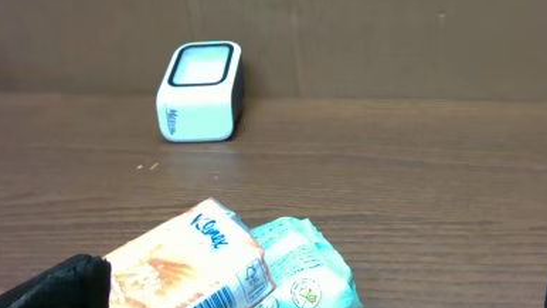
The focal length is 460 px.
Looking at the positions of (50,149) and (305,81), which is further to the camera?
(305,81)

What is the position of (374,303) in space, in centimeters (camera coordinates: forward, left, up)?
(32.5, -7.2, -10.4)

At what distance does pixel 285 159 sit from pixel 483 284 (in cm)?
24.8

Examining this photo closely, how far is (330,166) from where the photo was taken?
48.5 centimetres

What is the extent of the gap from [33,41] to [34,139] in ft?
0.700

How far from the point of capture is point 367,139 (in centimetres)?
52.8

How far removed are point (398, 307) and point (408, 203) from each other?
0.120 meters

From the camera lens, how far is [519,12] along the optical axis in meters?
0.512

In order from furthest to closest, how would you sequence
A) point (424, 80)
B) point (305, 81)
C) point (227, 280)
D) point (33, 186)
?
1. point (305, 81)
2. point (424, 80)
3. point (33, 186)
4. point (227, 280)

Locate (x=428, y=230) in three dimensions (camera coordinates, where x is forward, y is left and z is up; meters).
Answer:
(0.380, -0.131, -0.064)

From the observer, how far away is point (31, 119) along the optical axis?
0.689m

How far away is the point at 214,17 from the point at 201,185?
0.266 metres

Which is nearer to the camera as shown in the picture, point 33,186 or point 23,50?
point 33,186

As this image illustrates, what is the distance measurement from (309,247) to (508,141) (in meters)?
0.369

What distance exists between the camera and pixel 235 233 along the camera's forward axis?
0.202 metres

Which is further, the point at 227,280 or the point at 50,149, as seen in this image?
the point at 50,149

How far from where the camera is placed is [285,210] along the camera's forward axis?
431 millimetres

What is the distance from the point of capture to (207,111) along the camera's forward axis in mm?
539

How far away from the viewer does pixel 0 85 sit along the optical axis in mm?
816

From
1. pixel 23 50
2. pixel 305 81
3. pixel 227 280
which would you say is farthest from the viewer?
pixel 23 50

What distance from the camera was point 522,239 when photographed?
35.7cm

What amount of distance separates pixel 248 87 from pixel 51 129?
0.878ft

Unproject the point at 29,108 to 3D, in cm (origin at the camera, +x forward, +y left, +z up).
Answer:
(73.0, 36.3, 7.0)
